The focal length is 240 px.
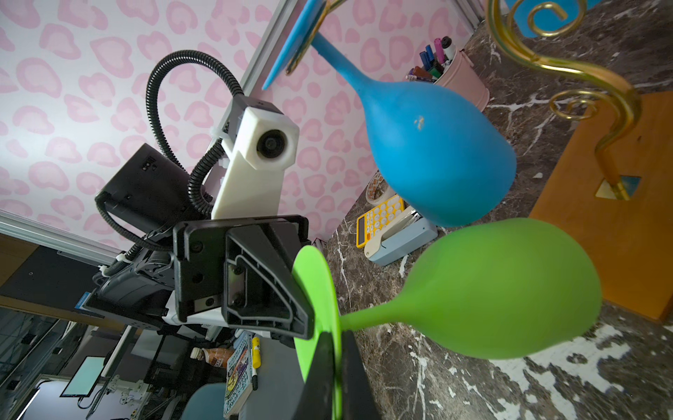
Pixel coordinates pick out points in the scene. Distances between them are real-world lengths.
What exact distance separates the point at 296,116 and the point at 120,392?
3263 mm

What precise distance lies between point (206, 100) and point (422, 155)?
599 mm

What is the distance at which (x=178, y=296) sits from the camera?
157mm

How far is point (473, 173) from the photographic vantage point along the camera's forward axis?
15.3 cm

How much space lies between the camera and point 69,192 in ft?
1.91

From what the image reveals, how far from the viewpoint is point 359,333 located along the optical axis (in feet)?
1.55

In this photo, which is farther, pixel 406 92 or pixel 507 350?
pixel 406 92

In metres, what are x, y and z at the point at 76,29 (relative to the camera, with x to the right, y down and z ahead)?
(-0.517, -0.339, 0.472)

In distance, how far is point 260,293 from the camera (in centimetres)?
16.4

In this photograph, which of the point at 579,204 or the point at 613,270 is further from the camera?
the point at 579,204

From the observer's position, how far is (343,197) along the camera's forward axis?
2.518 ft

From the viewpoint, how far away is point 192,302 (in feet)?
0.54

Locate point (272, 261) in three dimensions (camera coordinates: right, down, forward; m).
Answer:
(-0.036, 0.028, 0.140)

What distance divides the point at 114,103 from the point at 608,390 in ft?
2.93

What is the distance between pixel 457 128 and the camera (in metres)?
0.15

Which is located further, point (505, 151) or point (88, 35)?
point (88, 35)

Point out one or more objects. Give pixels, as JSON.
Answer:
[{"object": "wine glass rack", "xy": [590, 247]}]

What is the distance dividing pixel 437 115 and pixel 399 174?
0.04m
